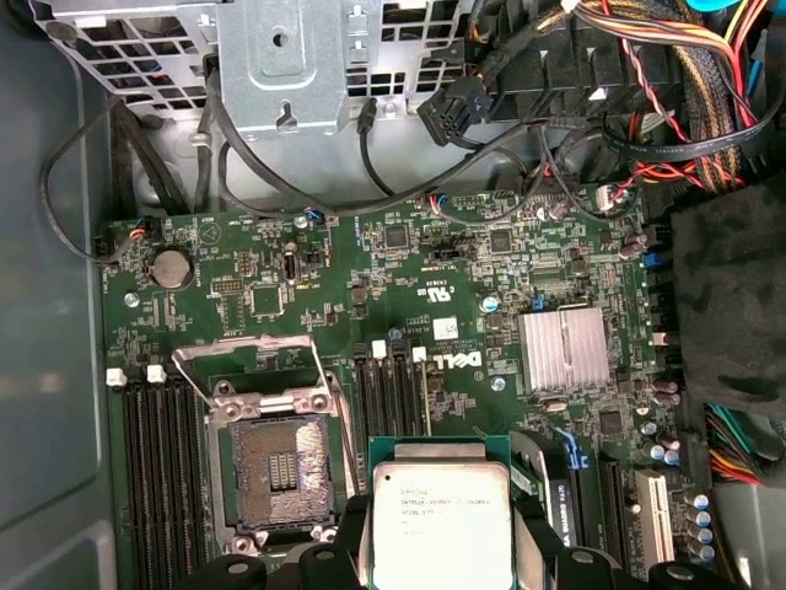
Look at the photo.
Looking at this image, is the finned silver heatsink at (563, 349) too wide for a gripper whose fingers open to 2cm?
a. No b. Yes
b

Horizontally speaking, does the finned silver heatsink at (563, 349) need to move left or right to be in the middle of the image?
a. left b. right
a

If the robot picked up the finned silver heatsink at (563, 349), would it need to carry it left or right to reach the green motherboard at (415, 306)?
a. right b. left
b

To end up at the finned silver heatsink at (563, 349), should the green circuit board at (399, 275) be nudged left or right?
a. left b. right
b

